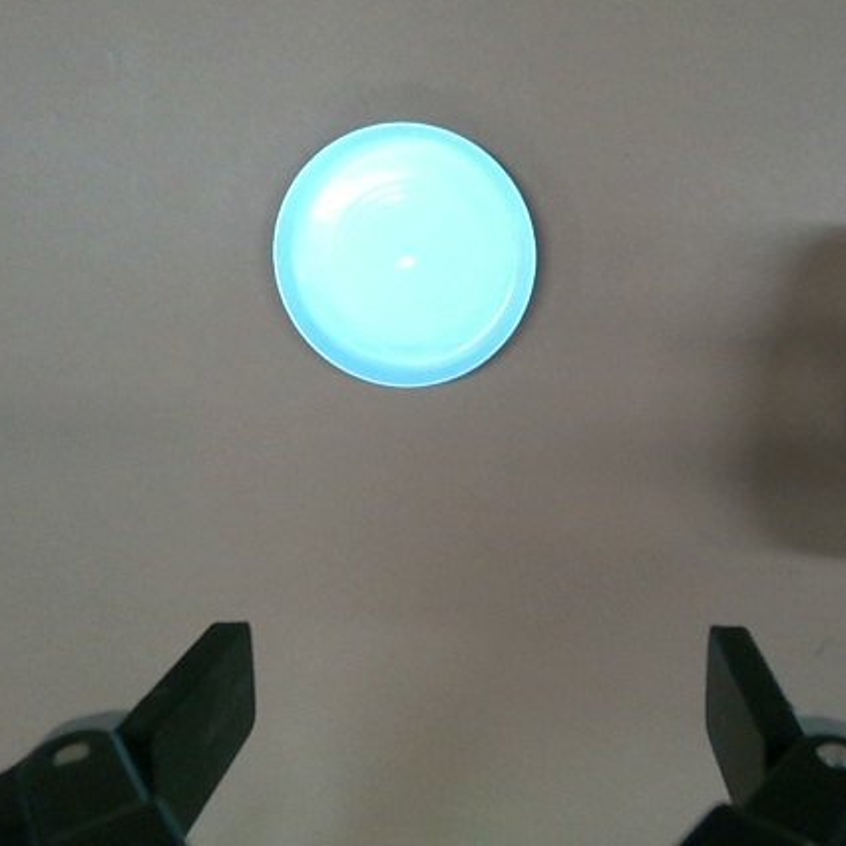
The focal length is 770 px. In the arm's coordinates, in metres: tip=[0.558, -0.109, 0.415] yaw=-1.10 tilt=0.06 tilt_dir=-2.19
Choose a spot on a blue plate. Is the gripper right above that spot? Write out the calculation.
Blue plate: pixel (405, 233)
Going straight down, the gripper lands at: (498, 381)
Error right in the image ≈ -0.065 m
Error up in the image ≈ 0.110 m
Image right, in the arm's axes = (cos(yaw), sin(yaw)) = (cos(-1.10), sin(-1.10)) = (0.454, -0.891)
Image up, in the arm's axes = (-sin(yaw), cos(yaw)) = (0.891, 0.454)
Move = error right × image right + error up × image up = -0.065 × (0.454, -0.891) + 0.110 × (0.891, 0.454) = (0.069, 0.108) m
Target = tip + move = (0.558, -0.109) + (0.069, 0.108) = (0.627, -0.001) m
Length of the move = √(0.069² + 0.108²) = 0.128 m
Lined up (within 0.02 m)? 0.128 ≥ 0.02, so no
